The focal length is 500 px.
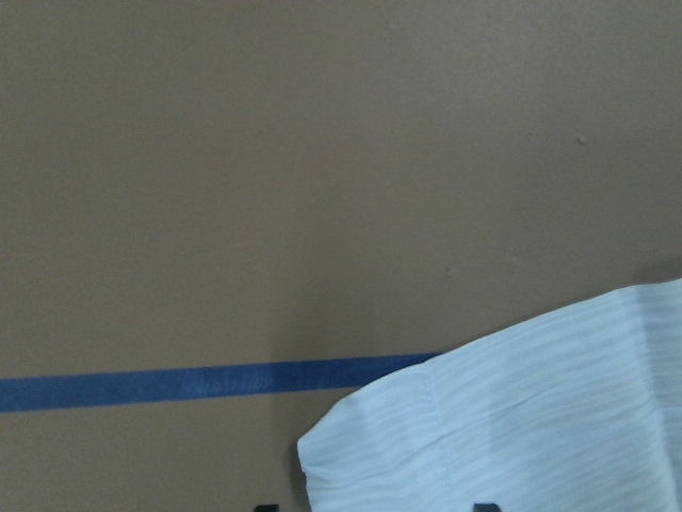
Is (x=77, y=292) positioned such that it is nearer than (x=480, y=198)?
Yes

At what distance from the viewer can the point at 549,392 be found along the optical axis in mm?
179

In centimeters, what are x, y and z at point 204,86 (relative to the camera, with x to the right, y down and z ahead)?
(-4.3, -5.4, 15.6)

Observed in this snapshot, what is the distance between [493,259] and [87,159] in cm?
13.7

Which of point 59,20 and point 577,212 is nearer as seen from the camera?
point 59,20

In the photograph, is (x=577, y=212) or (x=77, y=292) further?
(x=577, y=212)

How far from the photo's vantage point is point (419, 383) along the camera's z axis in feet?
0.56

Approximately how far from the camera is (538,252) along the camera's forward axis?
0.18m

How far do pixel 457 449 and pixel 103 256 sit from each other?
0.13m

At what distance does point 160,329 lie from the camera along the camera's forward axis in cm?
15.4

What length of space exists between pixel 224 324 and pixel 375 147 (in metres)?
0.08

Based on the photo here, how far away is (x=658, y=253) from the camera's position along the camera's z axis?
0.19 m

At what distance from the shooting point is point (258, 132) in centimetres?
16.0

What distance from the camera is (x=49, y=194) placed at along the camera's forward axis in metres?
0.15

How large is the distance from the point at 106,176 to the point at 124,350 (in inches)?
2.10

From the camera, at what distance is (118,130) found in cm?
15.1

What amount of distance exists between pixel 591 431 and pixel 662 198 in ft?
0.30

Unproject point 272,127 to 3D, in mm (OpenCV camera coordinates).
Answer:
(-22, -43, 161)

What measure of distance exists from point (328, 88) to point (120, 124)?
0.07 m

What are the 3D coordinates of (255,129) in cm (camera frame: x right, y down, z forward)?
(-2.8, -4.2, 16.0)

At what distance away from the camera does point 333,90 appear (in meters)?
0.17
